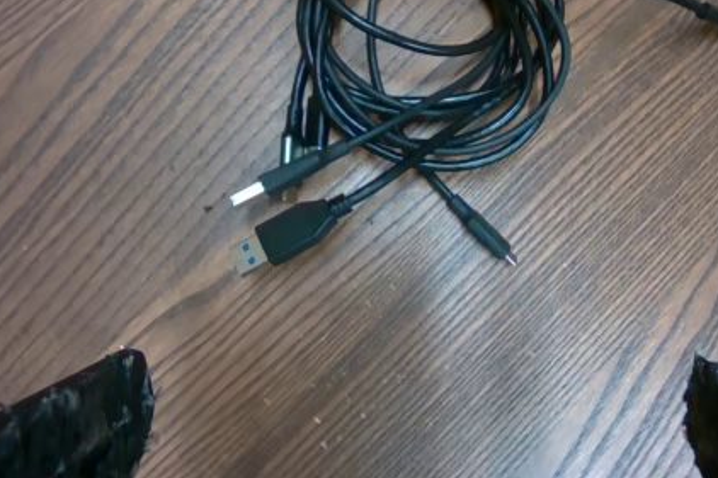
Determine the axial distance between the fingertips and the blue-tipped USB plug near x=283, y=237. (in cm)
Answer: About 10.5 centimetres, forward only.
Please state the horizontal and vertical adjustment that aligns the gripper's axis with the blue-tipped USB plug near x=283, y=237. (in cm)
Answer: Move the gripper 5.3 centimetres to the left and 3.4 centimetres down.
